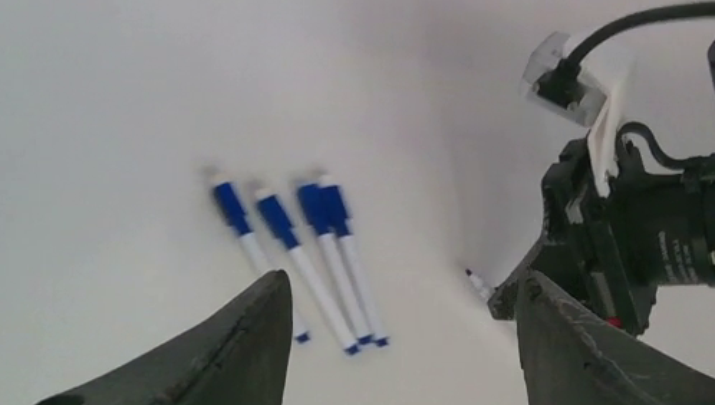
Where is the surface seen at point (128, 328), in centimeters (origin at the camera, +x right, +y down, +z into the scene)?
(-12.0, 6.7, 33.6)

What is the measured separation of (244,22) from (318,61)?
0.055m

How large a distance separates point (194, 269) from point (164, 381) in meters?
0.283

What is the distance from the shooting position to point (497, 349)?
0.400 m

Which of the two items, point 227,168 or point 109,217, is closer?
point 109,217

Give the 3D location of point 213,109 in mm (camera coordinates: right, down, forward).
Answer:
(-90, -58, 398)

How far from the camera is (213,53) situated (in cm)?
41.3

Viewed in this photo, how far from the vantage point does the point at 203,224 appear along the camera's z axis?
369 mm

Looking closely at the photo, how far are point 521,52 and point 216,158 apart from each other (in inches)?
10.73

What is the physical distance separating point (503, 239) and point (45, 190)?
287 mm

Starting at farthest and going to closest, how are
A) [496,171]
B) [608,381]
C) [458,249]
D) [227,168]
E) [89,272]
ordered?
[496,171] → [458,249] → [227,168] → [89,272] → [608,381]

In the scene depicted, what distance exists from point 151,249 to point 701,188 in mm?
288

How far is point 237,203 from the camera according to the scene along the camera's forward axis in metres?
0.371

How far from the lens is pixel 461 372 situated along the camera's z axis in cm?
38.6

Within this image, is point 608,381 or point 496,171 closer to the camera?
point 608,381

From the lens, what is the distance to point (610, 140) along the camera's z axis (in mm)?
287

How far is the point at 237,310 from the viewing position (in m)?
0.115

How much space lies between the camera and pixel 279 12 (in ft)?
1.449

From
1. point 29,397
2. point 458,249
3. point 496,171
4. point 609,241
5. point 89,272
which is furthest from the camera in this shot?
point 496,171

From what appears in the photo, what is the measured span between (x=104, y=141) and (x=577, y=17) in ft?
1.352

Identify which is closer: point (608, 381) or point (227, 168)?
point (608, 381)

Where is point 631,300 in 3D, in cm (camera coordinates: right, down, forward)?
(13.6, 4.9, 29.3)

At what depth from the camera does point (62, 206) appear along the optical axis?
349 millimetres
